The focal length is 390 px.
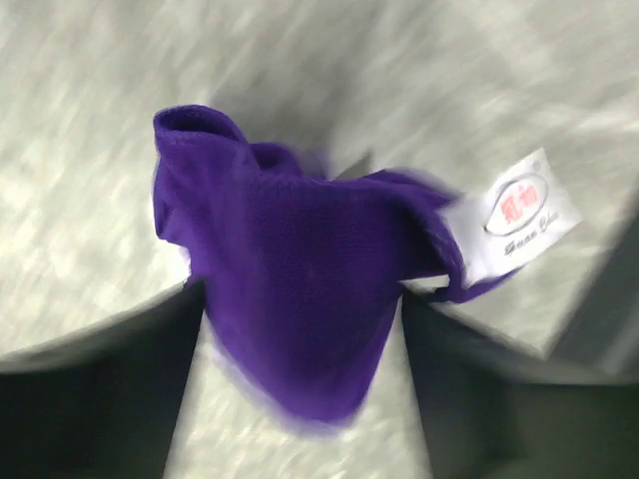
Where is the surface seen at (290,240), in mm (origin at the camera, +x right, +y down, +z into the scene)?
(-10, 0, 140)

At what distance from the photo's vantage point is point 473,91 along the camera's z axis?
0.777ft

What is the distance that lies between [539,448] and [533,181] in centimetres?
24.0

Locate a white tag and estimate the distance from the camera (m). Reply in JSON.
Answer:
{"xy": [520, 215], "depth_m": 0.266}

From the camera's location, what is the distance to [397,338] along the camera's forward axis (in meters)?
0.293

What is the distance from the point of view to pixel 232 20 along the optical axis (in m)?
0.216

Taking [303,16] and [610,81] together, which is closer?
[303,16]

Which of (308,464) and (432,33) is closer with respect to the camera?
(432,33)

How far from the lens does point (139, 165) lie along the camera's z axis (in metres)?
0.239

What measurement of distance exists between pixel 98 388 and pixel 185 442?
0.915 feet

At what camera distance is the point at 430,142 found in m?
0.245

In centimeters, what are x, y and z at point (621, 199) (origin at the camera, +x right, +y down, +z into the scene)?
(21.0, -3.0, 26.7)

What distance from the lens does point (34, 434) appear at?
6.2 cm

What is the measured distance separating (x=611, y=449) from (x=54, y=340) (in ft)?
1.057

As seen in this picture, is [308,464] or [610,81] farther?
[308,464]

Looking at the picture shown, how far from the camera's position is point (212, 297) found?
0.153 meters

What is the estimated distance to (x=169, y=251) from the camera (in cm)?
25.8

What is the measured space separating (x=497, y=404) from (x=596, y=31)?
10.28 inches
